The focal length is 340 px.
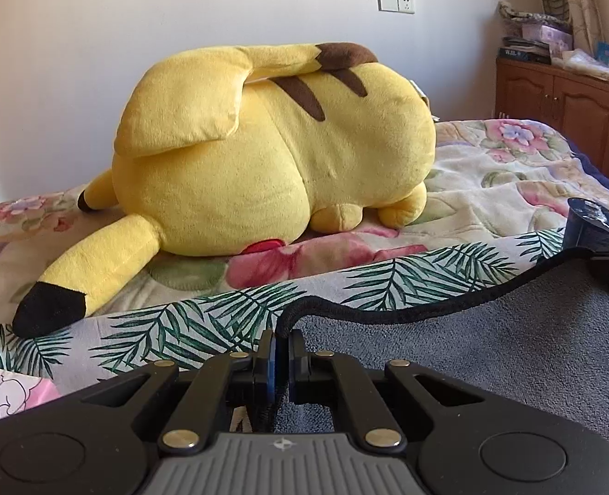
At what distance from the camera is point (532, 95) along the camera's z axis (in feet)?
3.915

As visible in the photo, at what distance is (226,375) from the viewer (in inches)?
3.37

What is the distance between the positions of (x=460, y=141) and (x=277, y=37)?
0.876 m

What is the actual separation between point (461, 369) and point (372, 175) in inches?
9.40

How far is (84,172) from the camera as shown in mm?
1213

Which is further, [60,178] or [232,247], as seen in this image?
[60,178]

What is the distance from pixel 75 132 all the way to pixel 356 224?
4.281 feet

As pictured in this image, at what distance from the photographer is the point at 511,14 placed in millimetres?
1136

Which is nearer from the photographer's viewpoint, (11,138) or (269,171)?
(269,171)

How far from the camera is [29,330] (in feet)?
0.686

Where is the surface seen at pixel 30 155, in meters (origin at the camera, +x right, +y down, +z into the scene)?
(-1.173, -0.412, 1.090)

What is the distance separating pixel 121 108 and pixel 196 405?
1397mm

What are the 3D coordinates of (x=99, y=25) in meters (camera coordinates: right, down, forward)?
(-0.765, -0.863, 0.928)

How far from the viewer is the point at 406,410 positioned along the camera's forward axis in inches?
2.98

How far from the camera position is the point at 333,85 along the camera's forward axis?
0.346 metres

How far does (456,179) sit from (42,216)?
69.3 cm

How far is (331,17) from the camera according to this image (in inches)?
44.77

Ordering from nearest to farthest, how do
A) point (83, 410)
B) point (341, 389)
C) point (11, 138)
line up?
1. point (83, 410)
2. point (341, 389)
3. point (11, 138)

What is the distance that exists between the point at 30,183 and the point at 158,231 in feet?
4.591

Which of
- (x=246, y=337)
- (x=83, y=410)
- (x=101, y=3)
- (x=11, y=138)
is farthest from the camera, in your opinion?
(x=11, y=138)

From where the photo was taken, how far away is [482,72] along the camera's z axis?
136.0 centimetres

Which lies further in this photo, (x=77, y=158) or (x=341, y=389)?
(x=77, y=158)

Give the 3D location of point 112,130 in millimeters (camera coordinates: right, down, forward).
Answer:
(-765, -479, 1165)
